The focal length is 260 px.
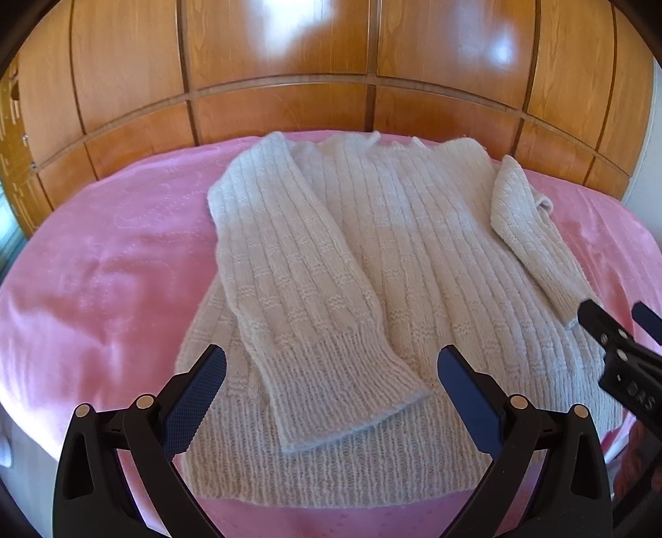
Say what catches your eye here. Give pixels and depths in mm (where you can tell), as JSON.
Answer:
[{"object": "pink bedspread", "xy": [102, 256]}, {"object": "sweater", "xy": [417, 256], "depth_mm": 220}, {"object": "wooden panels", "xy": [282, 50]}]

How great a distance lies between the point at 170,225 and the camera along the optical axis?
0.288 metres

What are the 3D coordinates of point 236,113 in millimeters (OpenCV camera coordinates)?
(-207, -344, 468)

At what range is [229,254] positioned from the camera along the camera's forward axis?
8.99 inches

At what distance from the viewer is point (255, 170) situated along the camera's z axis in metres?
0.311

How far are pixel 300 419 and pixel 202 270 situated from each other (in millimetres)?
175

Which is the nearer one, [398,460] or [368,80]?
[398,460]

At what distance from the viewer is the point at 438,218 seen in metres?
0.256

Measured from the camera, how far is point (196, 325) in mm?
179

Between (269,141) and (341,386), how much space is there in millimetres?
342

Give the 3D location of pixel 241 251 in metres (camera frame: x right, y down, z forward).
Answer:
(-0.083, -0.017, 0.230)

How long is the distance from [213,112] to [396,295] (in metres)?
0.553

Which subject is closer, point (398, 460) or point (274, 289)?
point (398, 460)

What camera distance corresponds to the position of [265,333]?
0.554 ft

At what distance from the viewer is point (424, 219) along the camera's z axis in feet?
0.845

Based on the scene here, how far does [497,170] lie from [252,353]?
0.462 metres

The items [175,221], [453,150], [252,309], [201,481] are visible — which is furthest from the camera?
[453,150]

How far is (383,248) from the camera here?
225 mm
